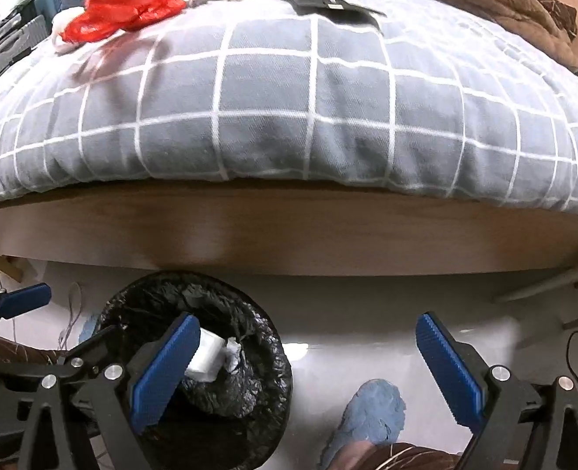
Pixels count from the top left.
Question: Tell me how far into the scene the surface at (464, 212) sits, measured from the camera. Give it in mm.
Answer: Approximately 203 millimetres.

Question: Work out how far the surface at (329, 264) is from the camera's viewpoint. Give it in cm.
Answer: Approximately 30.3 centimetres.

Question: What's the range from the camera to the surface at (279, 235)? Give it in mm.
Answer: Approximately 247 millimetres.

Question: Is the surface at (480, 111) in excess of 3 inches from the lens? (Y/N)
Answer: Y.

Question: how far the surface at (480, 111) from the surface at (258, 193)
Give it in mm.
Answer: Approximately 163 millimetres.

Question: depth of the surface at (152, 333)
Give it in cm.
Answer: Approximately 38.0 centimetres.

